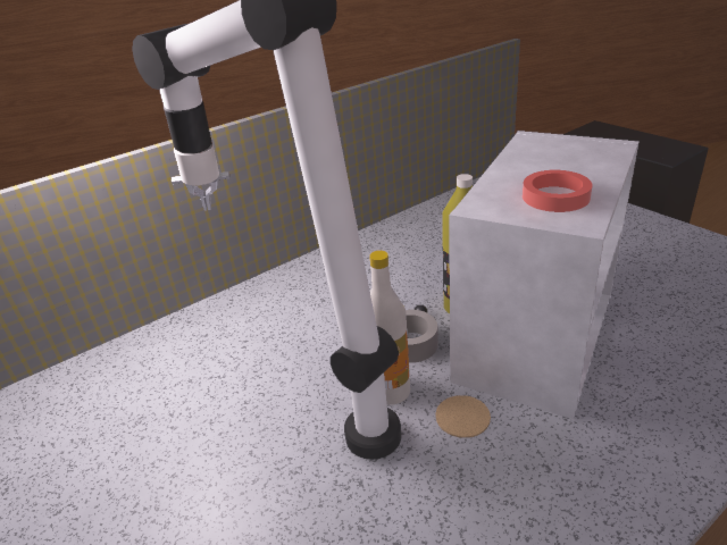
Question: Find the real distance, not the image one, between the spot at pixel (467, 404) and the coaster located at (462, 417). Reply in plain English.
Answer: About 3.1 centimeters.

Question: Range to the spot at pixel (339, 392)? Reply in plain English.
Answer: Estimated at 109.3 centimeters.

Question: depth of the spot at pixel (10, 286)
Reply in plain English.
Answer: Roughly 111.8 centimeters.

Question: I want to know how far the spot at pixel (339, 392) is from the spot at pixel (207, 140). Reply in plain English.
Answer: I'd say 51.7 centimeters.

Question: distance camera the coaster located at (462, 417)
Reply in plain English.
Answer: Maybe 100.9 centimeters.

Question: For my depth test, please say which of the spot at pixel (207, 140) and the spot at pixel (602, 308) is the farther object. Reply in plain English.
Answer: That would be the spot at pixel (602, 308).

Question: Please tell me the depth of the spot at pixel (40, 211) as seen from the camera. Reply in plain English.
Answer: The spot at pixel (40, 211) sits about 109.6 centimeters away.

Question: Work out how far the spot at pixel (32, 275) is from the camera's viewpoint. Reply in plain English.
Answer: It's about 113.4 centimeters away.

